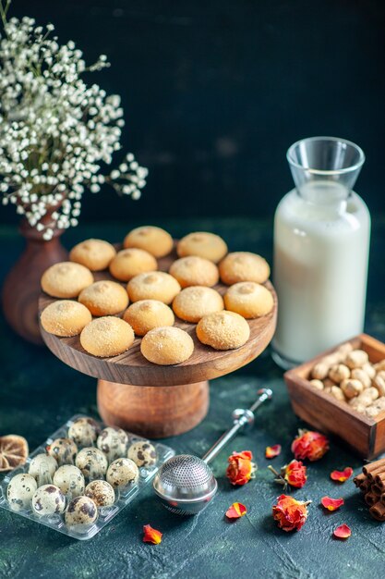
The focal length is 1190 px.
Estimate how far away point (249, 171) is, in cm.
147.4
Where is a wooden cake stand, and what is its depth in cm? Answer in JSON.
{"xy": [155, 383], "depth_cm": 111.8}
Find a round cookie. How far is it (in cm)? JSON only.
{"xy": [107, 337], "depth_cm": 111.8}
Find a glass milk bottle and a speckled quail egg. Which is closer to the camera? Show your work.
Glass milk bottle: pixel (320, 250), depth ≈ 123.0 cm
Speckled quail egg: pixel (21, 491), depth ≈ 109.7 cm
Comparison: 109.7 < 123.0
Closer: speckled quail egg
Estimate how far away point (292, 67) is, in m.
1.379
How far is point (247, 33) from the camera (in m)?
1.355
